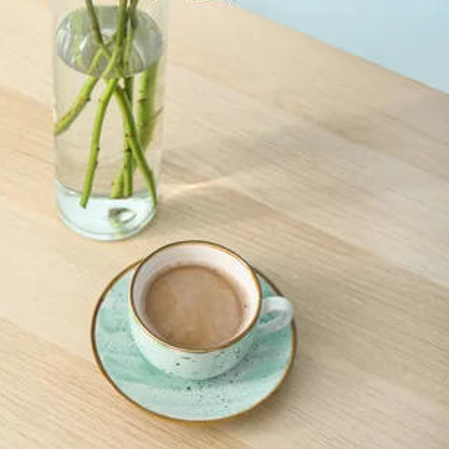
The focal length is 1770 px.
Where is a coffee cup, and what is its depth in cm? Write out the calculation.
Pixel: (199, 309)
Opposite edges: (130, 303), (292, 317)
Apparent size = sqrt((292 - 130)^2 + (317 - 303)^2) = 163 px
Real size ≈ 12.4 cm
Depth = focal length * real size / apparent size = 1770 * 12.4 / 163 = 134.7 cm
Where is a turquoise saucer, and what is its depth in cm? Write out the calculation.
Pixel: (177, 389)
Opposite edges: (93, 346), (280, 384)
Apparent size = sqrt((280 - 93)^2 + (384 - 346)^2) = 191 px
Real size ≈ 14.6 cm
Depth = focal length * real size / apparent size = 1770 * 14.6 / 191 = 135.3 cm
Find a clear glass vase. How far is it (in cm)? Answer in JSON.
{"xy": [106, 97], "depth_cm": 139.3}
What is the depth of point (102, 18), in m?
1.361
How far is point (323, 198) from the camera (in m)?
1.528
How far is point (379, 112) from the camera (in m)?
1.619
